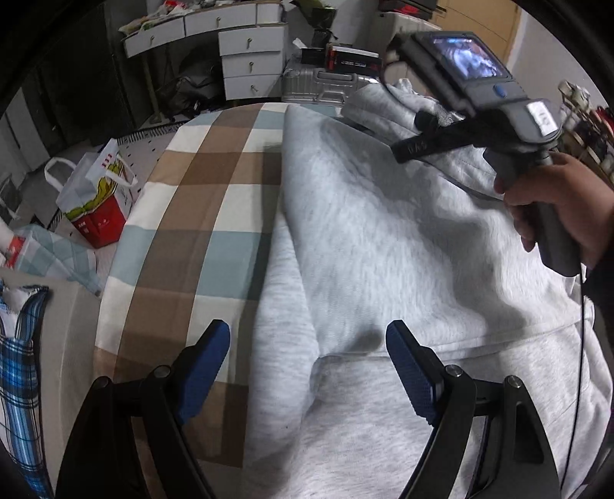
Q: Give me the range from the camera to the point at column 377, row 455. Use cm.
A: 11.1
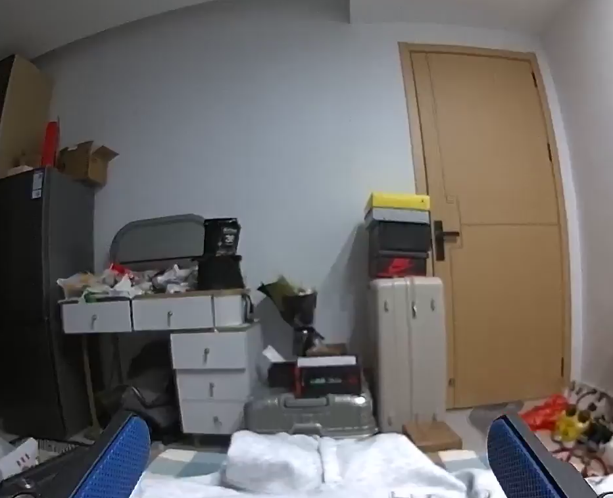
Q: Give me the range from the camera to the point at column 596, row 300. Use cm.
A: 170.0
